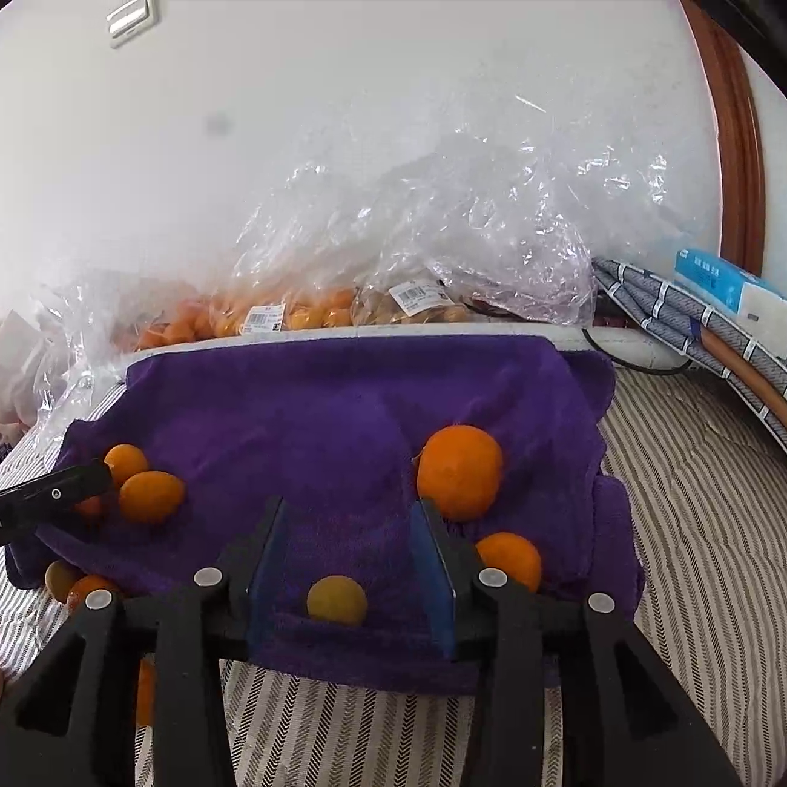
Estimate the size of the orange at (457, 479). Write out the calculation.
True size ≈ 4.2 cm
Opposite edges: (450, 521), (468, 425)
Size in the image = √((468 - 450)² + (521 - 425)²) = 98 px
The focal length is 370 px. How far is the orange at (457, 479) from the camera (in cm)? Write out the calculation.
Distance = focal length · true size / size in the image = 370 · 4.2 / 98 = 15.9 cm
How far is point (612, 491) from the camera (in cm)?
12.4
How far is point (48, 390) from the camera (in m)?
0.30
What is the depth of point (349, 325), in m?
0.34
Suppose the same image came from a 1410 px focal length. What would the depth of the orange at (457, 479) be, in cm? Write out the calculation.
Distance = focal length · true size / size in the image = 1410 · 4.2 / 98 = 60.4 cm
